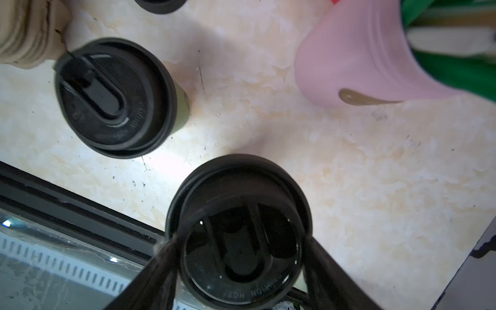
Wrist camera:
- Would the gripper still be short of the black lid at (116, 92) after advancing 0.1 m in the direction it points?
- Nope.
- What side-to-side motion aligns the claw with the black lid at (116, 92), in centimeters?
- Left: 8.9 cm.
